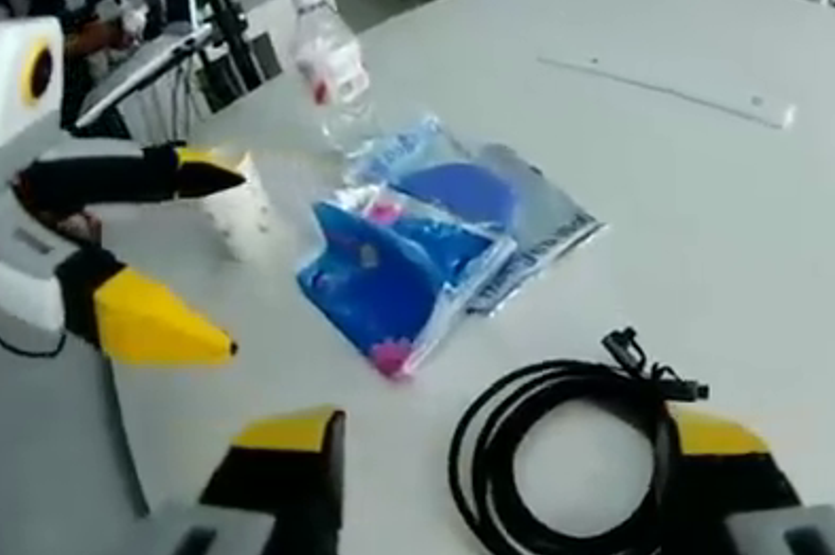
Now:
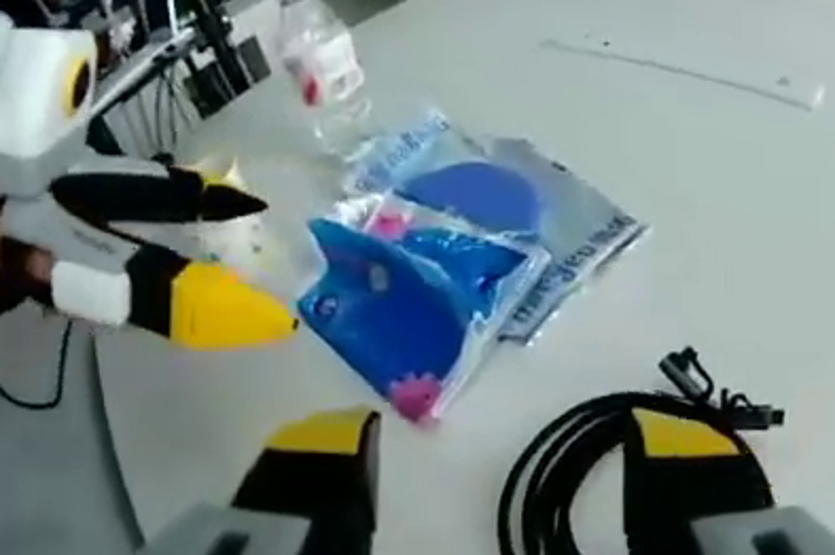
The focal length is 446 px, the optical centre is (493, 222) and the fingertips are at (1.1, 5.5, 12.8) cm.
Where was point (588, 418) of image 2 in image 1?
[536, 381]
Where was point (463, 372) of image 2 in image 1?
[433, 337]
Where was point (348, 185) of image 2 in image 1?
[349, 177]
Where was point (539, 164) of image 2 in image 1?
[518, 167]
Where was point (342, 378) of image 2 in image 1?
[331, 340]
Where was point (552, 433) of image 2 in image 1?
[498, 390]
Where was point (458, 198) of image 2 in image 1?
[444, 192]
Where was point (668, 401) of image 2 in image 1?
[607, 372]
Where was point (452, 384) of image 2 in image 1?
[422, 346]
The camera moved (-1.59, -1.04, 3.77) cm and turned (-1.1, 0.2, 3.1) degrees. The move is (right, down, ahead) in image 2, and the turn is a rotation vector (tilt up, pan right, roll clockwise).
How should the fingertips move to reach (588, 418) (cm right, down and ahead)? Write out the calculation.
Same point in image 1: (536, 381)
Lens distortion: too large to triangulate
Depth by eye ≈ 17.5 cm
Right of the camera ≈ 4.1 cm
Down from the camera ≈ 8.4 cm
Offset = (right, down, depth) − fingertips = (4.1, 8.4, 17.5) − (1.1, 5.5, 12.8) = (3.0, 2.9, 4.7) cm
If I closed now, would that point be between the fingertips? no
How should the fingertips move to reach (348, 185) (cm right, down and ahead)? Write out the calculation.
Same point in image 1: (349, 177)
Lens distortion: small
Corrected for the turn = (349, 177) rotated by (1.1, -0.2, -3.1) degrees = (345, 176)
Disparity in y = 176 − 185 = -9 px, too small to triangulate
Depth by eye ≈ 33.3 cm
Right of the camera ≈ -11.3 cm
Down from the camera ≈ -2.9 cm
Offset = (right, down, depth) − fingertips = (-11.3, -2.9, 33.3) − (1.1, 5.5, 12.8) = (-12.4, -8.4, 20.5) cm
If I closed now, would that point be between the fingertips? no
